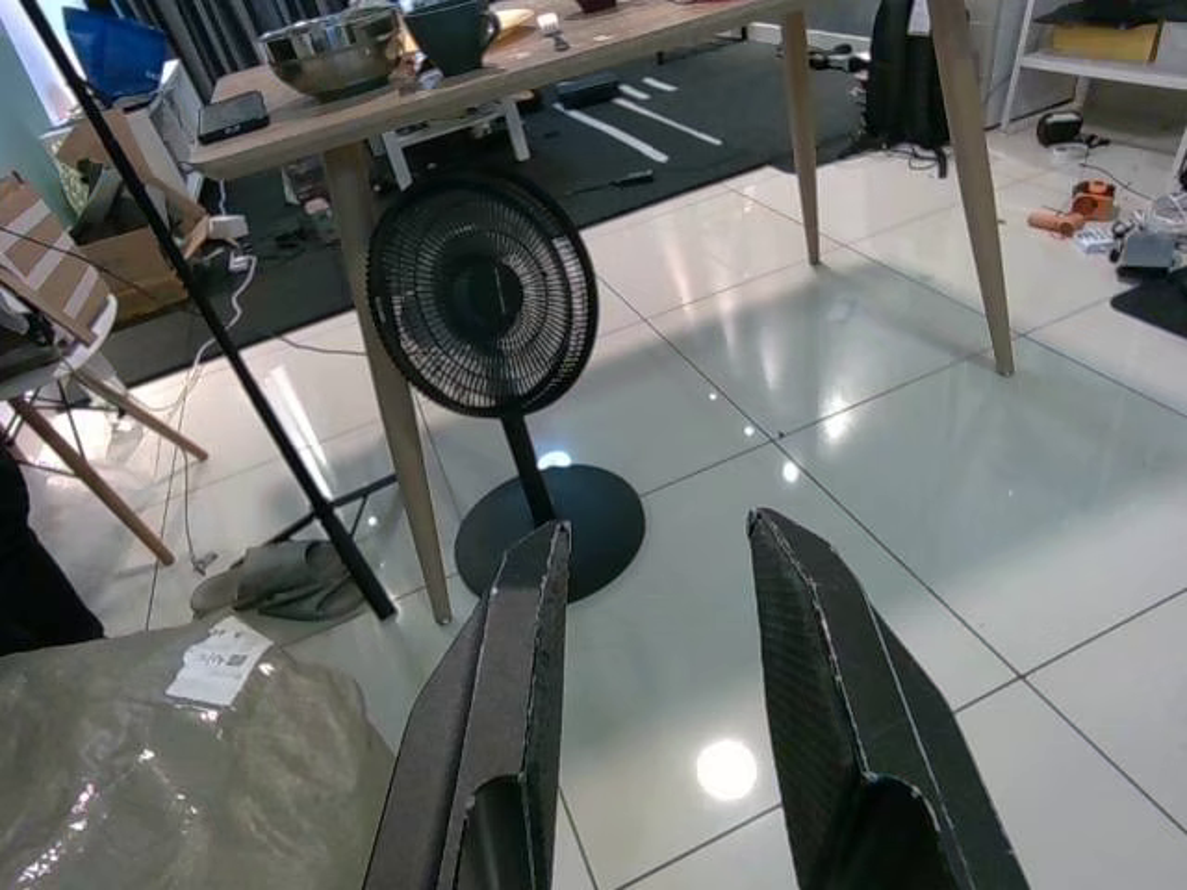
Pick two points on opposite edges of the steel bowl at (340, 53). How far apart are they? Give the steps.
Actual size ≈ 13.5 cm
Edge pixels: (273, 70), (398, 40)
Apparent size = √((398 − 273)² + (70 − 40)²) = 129 px
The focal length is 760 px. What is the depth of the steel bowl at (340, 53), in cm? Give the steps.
Depth = focal length × actual size / apparent size = 760 × 13.5 / 129 = 79.5 cm
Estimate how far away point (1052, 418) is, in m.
1.191
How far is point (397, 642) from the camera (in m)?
1.090
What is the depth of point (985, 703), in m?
0.861
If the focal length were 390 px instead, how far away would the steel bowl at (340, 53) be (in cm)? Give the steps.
Depth = focal length × actual size / apparent size = 390 × 13.5 / 129 = 40.8 cm
